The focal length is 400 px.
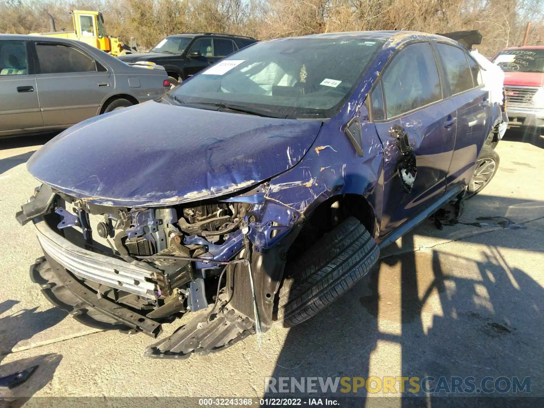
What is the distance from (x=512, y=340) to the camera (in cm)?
256

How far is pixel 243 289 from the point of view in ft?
6.91

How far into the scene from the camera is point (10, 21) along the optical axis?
40.6 metres

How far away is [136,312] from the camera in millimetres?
2230

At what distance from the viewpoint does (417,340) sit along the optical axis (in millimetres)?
2543

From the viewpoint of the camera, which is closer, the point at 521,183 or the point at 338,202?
the point at 338,202

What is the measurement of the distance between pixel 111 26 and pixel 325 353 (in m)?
38.9

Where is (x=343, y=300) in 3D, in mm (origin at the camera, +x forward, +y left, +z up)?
(2926, -525, -713)

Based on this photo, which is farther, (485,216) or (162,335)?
(485,216)

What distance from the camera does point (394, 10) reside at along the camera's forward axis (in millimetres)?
14219

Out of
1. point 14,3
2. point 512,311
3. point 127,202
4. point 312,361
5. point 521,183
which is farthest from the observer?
point 14,3

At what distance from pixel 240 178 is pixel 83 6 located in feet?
163

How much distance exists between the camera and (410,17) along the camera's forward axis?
14625 mm

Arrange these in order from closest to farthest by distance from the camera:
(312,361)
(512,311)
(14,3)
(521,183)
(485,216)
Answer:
1. (312,361)
2. (512,311)
3. (485,216)
4. (521,183)
5. (14,3)

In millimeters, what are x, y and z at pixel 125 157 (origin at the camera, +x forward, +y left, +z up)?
(2080, 770, 244)

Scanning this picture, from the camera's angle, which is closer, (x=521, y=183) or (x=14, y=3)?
(x=521, y=183)

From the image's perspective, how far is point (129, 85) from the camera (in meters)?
6.69

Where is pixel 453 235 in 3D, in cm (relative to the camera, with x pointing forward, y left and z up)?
(401, -183, -32)

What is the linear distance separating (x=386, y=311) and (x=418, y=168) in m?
1.06

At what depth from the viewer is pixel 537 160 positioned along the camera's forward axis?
22.6 ft

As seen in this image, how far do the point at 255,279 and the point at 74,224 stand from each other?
1094mm

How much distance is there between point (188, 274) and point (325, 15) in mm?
15503

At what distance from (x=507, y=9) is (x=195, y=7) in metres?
18.3
